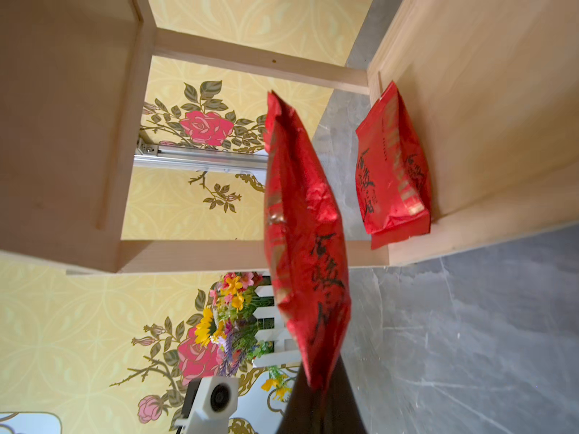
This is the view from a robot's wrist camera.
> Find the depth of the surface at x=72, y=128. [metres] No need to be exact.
Roughly 0.13 metres.
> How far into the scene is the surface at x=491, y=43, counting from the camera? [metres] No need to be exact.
Roughly 0.11 metres.
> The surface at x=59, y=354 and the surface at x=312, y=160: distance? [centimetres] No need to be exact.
Roughly 69 centimetres.
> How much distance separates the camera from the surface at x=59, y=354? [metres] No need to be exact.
Roughly 0.54 metres.
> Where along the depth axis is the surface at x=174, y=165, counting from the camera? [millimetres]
Roughly 663 millimetres.
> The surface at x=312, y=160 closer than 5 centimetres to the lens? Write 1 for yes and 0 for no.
0
